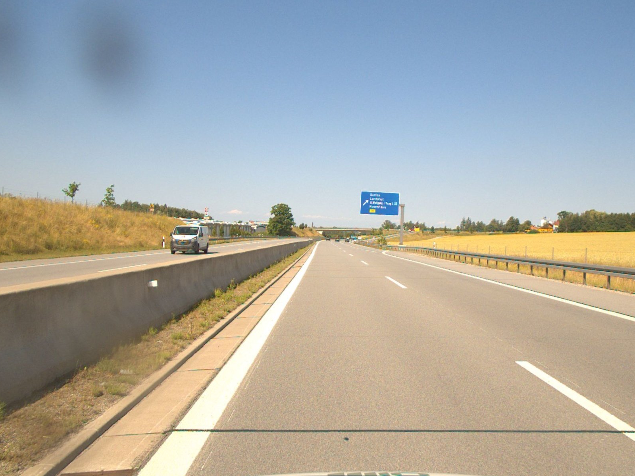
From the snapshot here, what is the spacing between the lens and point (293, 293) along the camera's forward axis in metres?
17.4

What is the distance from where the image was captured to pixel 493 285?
69.7ft

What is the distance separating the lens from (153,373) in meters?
7.24

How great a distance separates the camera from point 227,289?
55.9 feet

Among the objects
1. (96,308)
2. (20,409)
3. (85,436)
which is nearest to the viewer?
(85,436)

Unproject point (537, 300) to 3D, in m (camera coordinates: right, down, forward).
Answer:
(5.60, 1.52, 16.12)

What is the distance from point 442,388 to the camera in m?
6.68

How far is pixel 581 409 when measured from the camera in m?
5.81

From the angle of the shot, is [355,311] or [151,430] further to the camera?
[355,311]

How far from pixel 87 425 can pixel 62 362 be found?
5.00ft

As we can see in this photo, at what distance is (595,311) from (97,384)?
35.7 feet

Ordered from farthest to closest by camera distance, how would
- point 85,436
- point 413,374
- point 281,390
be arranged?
point 413,374 → point 281,390 → point 85,436

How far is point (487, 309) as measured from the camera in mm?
13980

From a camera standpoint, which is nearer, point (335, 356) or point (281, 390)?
point (281, 390)

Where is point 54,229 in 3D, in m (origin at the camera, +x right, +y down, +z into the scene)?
(-19.23, -0.63, 47.69)

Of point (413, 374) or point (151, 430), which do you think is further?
point (413, 374)

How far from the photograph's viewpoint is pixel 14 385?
5597 millimetres

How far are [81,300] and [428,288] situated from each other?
13.5m

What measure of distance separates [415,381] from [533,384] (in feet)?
4.07

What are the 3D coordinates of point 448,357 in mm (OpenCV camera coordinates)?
(1693, 1475, 8209)

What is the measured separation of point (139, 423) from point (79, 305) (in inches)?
95.2

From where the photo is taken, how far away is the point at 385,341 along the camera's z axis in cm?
945

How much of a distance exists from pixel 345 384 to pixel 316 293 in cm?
1077
